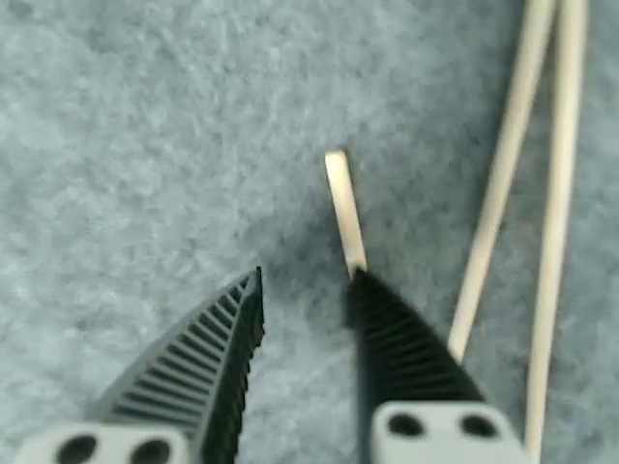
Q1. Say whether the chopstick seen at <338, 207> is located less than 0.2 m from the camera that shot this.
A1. yes

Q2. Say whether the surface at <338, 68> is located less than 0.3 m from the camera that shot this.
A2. yes

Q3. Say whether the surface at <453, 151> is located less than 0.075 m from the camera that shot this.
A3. no

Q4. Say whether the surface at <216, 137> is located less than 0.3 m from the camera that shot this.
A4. yes

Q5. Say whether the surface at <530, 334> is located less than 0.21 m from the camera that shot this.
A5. yes

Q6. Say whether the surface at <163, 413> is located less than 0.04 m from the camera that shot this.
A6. no

